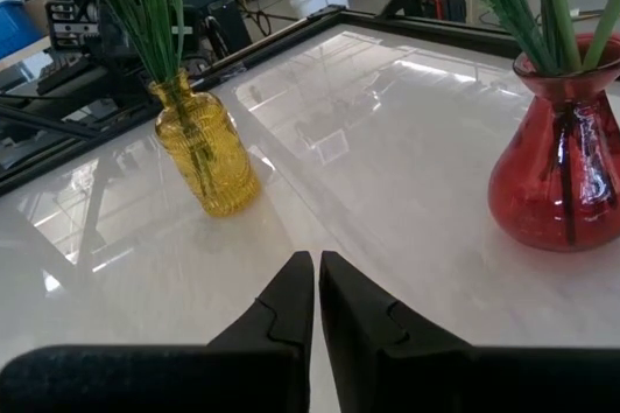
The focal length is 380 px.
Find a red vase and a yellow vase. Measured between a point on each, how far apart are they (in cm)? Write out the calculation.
Red vase: pixel (568, 179), depth ≈ 18.2 cm
Yellow vase: pixel (197, 133), depth ≈ 30.0 cm
Offset across the image ≈ 21.1 cm
Depth offset = 30.0 - 18.2 = 11.8 cm
Total distance = √(offset across the image² + depth offset²) = √(21.1² + 11.8²) = 24.2 cm
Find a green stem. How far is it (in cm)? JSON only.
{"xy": [598, 37], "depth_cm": 16.2}
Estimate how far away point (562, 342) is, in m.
0.173
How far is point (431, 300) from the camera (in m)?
0.214
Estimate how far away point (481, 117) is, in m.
0.324
